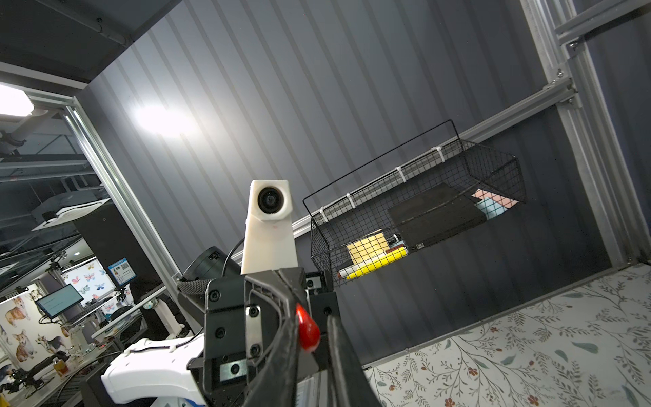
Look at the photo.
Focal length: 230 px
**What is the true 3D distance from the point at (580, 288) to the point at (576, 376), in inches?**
8.0in

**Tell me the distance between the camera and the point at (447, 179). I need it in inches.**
20.1in

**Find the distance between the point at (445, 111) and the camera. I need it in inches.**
19.4in

